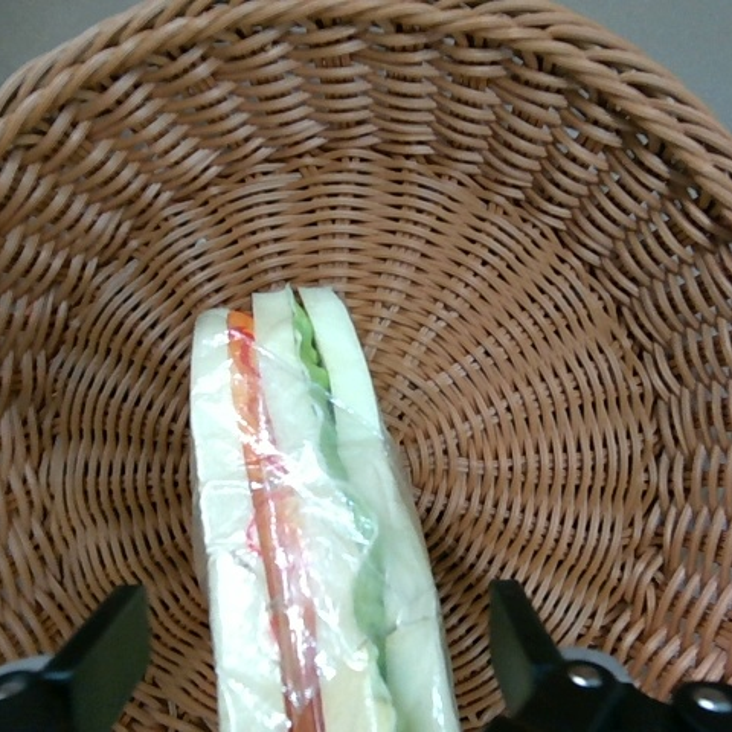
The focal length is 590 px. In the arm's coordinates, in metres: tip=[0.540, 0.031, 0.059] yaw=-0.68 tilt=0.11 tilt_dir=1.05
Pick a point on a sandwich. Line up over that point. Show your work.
Sandwich: at (307, 504)
Going straight down, the gripper lands at: (314, 564)
Offset right in the picture ≈ 0.001 m
Offset up in the picture ≈ 0.024 m
Picture right, in the arm's axes = (cos(yaw), sin(yaw)) = (cos(-0.68), sin(-0.68)) = (0.778, -0.629)
Picture up, in the arm's axes = (-sin(yaw), cos(yaw)) = (0.629, 0.778)
Move = offset right × picture right + offset up × picture up = 0.001 × (0.778, -0.629) + 0.024 × (0.629, 0.778) = (0.016, 0.018) m
New position = tip + move = (0.540, 0.031) + (0.016, 0.018) = (0.556, 0.049) m
Distance to move = √(0.016² + 0.018²) = 0.024 m
Lined up before the move (within 0.02 m)? 0.024 ≥ 0.02, so no
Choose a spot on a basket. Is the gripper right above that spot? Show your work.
Basket: at (598, 305)
Going straight down, the gripper lands at: (314, 564)
Offset right in the picture ≈ 0.097 m
Offset up in the picture ≈ 0.073 m
Picture right, in the arm's axes = (cos(yaw), sin(yaw)) = (cos(-0.68), sin(-0.68)) = (0.778, -0.629)
Picture up, in the arm's axes = (-sin(yaw), cos(yaw)) = (0.629, 0.778)
Move = offset right × picture right + offset up × picture up = 0.097 × (0.778, -0.629) + 0.073 × (0.629, 0.778) = (0.121, -0.004) m
New position = tip + move = (0.540, 0.031) + (0.121, -0.004) = (0.661, 0.027) m
Distance to move = √(0.121² + (-0.004)²) = 0.121 m
Lined up (within 0.02 m)? 0.121 ≥ 0.02, so no
